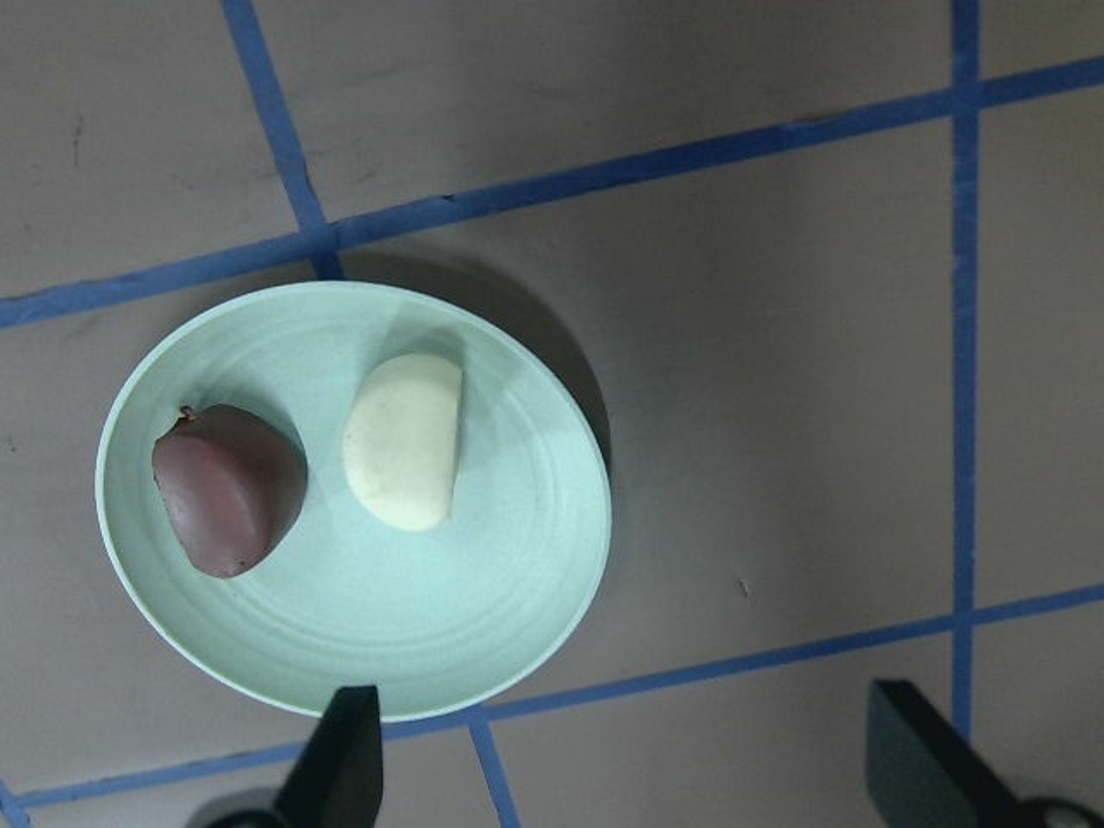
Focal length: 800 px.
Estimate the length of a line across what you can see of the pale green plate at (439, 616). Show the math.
Actual size ~ 19.6 cm
Edge pixels: (97, 501), (609, 501)
Apparent size = 609 - 97 = 512 px
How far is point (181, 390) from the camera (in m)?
0.305
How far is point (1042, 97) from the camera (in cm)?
28.4
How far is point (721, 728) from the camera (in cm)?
39.8
